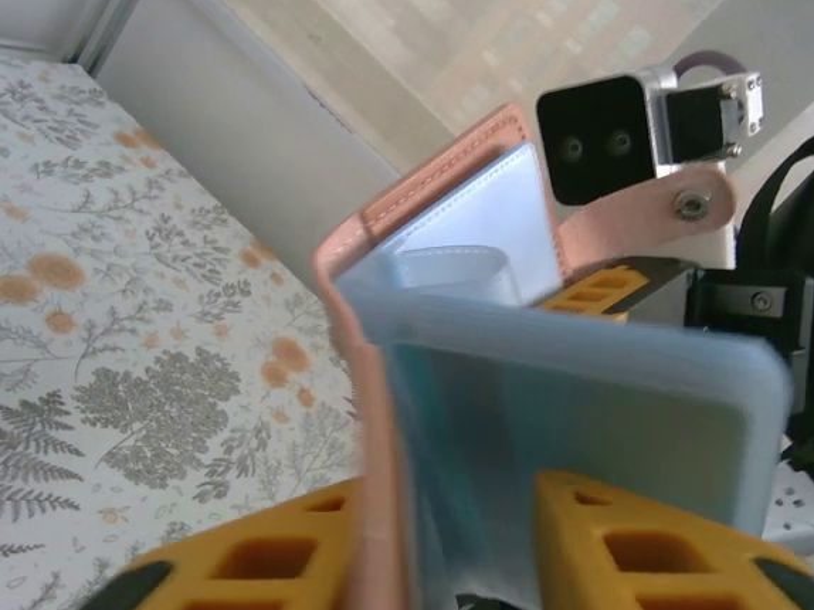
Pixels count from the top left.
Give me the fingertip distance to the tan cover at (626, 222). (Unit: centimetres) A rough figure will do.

About 12 cm

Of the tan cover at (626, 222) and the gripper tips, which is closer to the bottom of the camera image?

The gripper tips

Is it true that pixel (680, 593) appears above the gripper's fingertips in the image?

No

